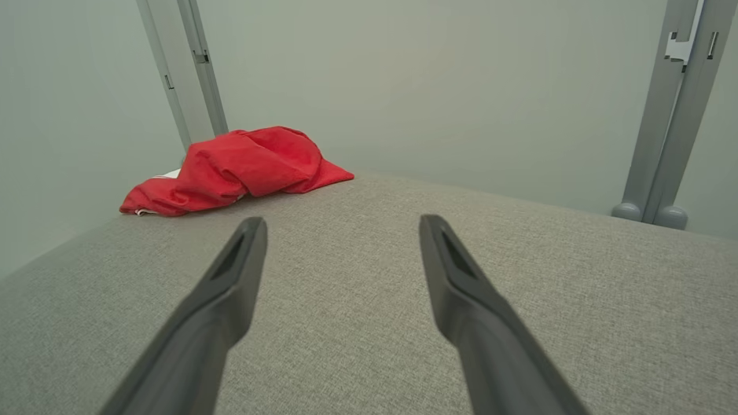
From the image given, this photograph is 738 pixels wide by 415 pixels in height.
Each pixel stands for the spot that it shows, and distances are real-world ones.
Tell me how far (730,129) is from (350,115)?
580 millimetres

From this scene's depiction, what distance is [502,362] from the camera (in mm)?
72

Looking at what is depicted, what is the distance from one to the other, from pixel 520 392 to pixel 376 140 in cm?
74.5

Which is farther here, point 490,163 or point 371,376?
point 490,163

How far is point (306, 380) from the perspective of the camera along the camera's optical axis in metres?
0.241

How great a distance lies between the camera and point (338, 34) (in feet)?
2.333

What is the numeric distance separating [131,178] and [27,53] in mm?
307

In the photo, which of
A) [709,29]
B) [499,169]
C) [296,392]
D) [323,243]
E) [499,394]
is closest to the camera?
[499,394]

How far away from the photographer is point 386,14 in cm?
65.4

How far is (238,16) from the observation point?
0.788 meters

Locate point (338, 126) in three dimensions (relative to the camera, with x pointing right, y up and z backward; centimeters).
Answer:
(-6.6, 17.4, -81.9)

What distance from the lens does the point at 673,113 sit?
0.564m

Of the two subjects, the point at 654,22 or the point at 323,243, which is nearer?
the point at 323,243

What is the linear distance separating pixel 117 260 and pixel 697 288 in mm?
488

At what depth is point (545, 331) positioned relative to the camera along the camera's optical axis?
258 mm

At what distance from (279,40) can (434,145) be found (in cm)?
38.5

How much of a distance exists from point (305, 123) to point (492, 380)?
833 mm

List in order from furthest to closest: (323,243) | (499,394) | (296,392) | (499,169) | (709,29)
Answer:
1. (499,169)
2. (709,29)
3. (323,243)
4. (296,392)
5. (499,394)

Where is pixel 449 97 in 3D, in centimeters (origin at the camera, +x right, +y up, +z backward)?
(13.9, 19.1, -68.0)

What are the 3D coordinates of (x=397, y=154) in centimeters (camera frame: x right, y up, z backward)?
(5.6, 10.8, -78.6)

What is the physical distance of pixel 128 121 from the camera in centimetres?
78.7

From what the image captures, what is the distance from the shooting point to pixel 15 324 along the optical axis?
0.994ft

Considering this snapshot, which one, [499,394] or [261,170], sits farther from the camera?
[261,170]
